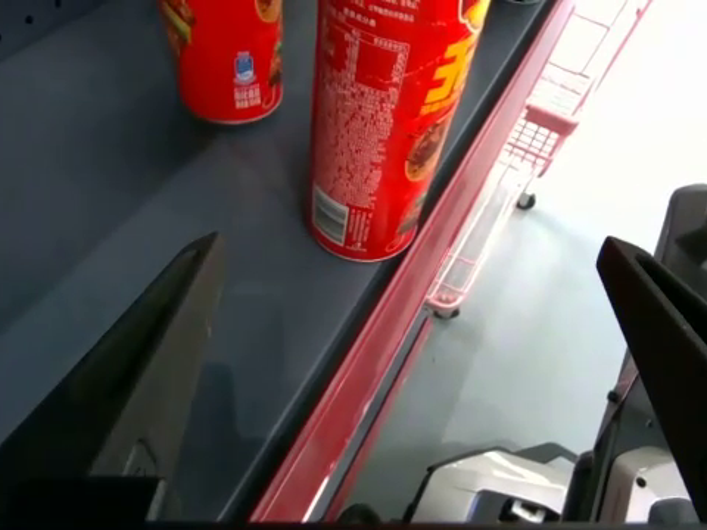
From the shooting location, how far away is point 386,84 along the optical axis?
0.19 m

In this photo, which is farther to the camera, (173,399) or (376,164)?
(376,164)

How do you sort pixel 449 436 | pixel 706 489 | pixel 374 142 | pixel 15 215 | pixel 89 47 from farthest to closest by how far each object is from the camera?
pixel 449 436 → pixel 89 47 → pixel 15 215 → pixel 374 142 → pixel 706 489

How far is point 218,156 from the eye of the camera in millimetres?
304

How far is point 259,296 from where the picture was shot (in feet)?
0.83

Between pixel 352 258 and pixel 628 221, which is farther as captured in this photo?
pixel 628 221

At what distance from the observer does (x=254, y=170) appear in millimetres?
301

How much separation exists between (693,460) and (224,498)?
17.5 cm

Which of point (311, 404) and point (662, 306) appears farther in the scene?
point (311, 404)

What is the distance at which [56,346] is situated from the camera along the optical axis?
9.13 inches

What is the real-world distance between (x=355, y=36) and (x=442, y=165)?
15.3 cm

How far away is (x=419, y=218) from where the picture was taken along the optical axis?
29.5 cm

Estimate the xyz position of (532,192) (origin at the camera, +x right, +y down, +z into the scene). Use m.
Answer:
(0.595, -0.241, 1.581)

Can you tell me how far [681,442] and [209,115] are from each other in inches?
11.18

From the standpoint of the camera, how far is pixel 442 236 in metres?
0.32

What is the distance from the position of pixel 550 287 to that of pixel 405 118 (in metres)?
1.33

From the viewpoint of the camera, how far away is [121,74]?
338 mm

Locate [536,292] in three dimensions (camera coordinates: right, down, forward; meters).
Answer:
(0.535, 0.081, 1.380)

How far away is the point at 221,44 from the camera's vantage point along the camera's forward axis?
0.852ft

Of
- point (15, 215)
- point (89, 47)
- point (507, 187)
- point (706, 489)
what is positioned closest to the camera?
point (706, 489)

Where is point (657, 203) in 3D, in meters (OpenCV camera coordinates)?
(1.036, -0.208, 1.591)

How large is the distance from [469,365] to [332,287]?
1055 mm

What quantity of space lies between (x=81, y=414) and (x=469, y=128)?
31.6 cm
